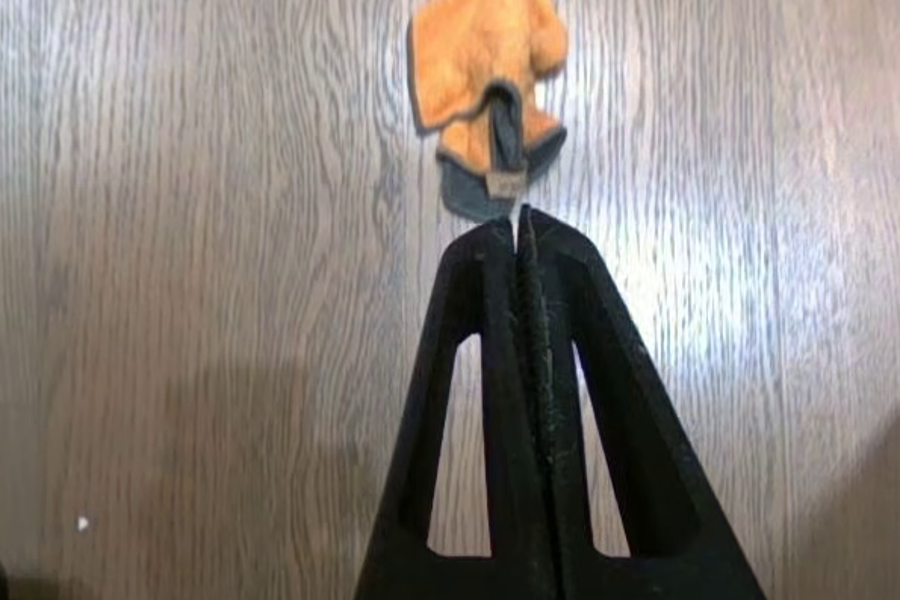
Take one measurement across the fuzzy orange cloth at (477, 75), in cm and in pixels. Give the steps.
Real span ≈ 11.6 cm
Edges: (414, 112), (564, 27)
Apparent span = √((564 - 414)² + (112 - 27)²) = 172 px
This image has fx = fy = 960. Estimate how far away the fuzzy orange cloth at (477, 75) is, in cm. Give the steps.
Depth = focal length × real span / apparent span = 960 × 11.6 / 172 = 64.7 cm
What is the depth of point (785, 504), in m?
0.644
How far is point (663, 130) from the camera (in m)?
0.660
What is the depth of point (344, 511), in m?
0.647
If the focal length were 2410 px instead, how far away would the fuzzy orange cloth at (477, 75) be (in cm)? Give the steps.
Depth = focal length × real span / apparent span = 2410 × 11.6 / 172 = 162.5 cm
